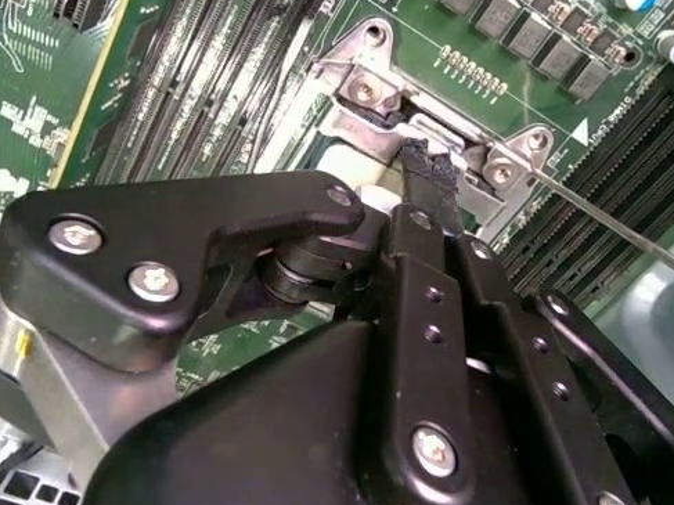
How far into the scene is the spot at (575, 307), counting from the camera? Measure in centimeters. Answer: 12.0 centimeters
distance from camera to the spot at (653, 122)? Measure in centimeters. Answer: 14.9 centimeters
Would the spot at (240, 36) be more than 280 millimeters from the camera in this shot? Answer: no
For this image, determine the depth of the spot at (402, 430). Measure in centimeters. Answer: 6.3 centimeters
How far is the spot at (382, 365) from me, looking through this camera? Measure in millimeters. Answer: 75 millimeters
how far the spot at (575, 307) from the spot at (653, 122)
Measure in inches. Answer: 2.7 inches
